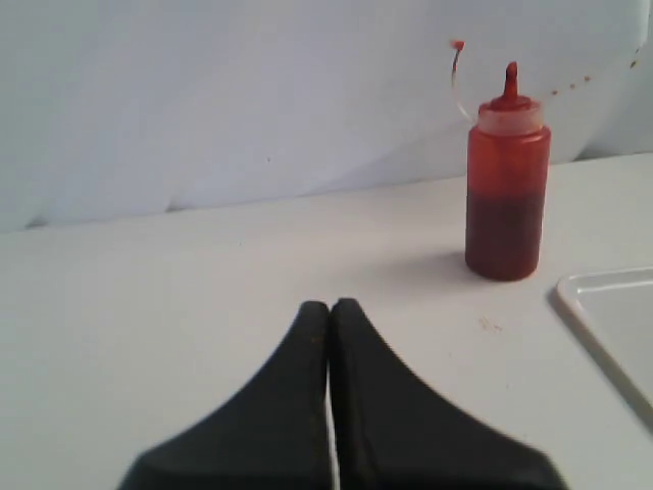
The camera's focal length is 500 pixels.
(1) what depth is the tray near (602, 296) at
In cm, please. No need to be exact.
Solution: 45 centimeters
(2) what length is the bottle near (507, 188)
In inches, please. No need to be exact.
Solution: 8 inches
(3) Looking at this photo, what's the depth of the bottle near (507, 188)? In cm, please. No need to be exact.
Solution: 45 centimeters
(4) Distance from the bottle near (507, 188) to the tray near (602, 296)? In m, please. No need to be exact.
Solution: 0.13 meters
